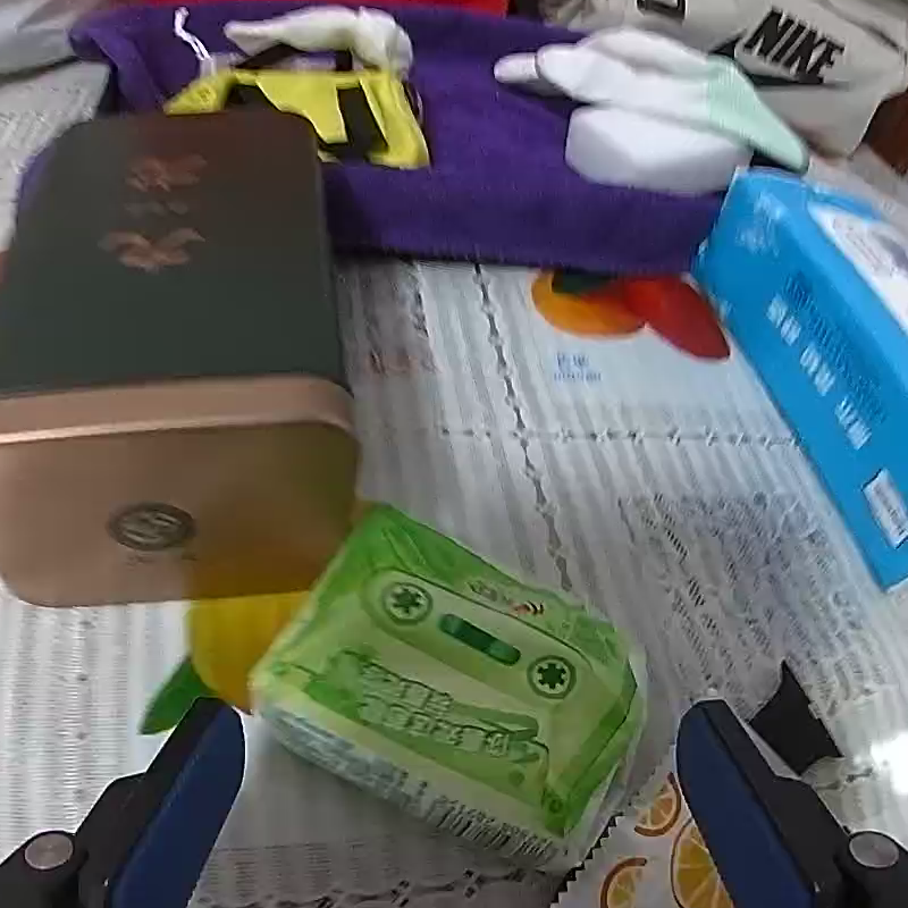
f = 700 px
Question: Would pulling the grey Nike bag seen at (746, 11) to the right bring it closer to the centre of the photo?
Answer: no

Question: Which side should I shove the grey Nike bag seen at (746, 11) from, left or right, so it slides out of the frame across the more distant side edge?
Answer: right

